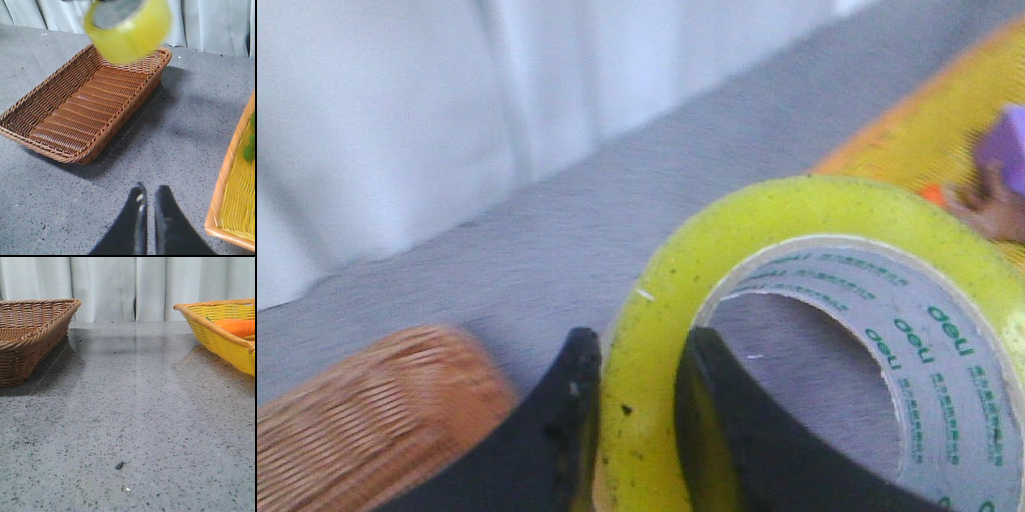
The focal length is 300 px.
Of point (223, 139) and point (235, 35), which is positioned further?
point (235, 35)

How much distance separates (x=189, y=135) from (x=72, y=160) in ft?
0.70

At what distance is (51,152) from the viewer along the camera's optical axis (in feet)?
1.65

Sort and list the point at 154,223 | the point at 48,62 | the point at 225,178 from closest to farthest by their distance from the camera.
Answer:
the point at 154,223 < the point at 225,178 < the point at 48,62

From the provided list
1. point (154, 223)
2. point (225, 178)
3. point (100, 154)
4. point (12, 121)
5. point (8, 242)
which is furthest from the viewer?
point (12, 121)

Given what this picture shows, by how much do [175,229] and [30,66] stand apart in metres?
0.88

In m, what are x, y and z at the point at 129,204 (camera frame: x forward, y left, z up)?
(0.096, -0.001, -0.025)

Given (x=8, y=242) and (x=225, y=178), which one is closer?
(x=225, y=178)

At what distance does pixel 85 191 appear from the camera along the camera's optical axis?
1.668 feet

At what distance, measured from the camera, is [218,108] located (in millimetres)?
569

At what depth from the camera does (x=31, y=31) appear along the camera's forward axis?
1.08 meters

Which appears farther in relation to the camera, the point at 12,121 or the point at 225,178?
the point at 12,121

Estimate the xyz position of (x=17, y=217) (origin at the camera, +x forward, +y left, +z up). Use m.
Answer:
(0.508, 0.180, -0.149)

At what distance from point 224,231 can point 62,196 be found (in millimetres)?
284

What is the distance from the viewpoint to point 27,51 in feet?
3.16

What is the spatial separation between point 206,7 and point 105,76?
10.79 inches

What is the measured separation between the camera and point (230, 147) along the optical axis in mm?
409

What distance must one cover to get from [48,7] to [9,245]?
0.75m

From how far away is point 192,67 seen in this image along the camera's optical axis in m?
0.69

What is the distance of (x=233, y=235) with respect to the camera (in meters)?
0.33

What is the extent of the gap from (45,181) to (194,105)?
12.56 inches

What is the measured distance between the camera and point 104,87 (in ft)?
2.27

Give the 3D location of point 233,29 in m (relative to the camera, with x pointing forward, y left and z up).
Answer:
(0.625, -0.227, 0.208)
